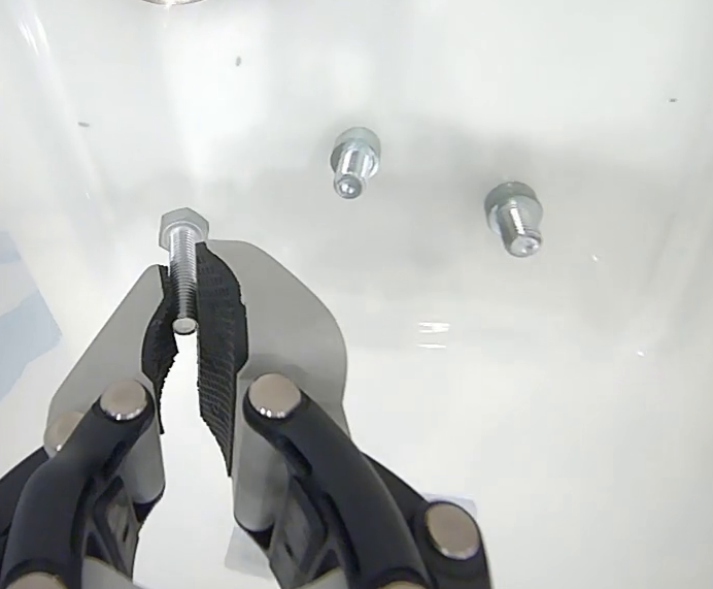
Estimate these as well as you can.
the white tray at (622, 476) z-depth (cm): 20.8
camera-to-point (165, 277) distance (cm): 11.6
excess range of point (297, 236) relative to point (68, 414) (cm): 7.5
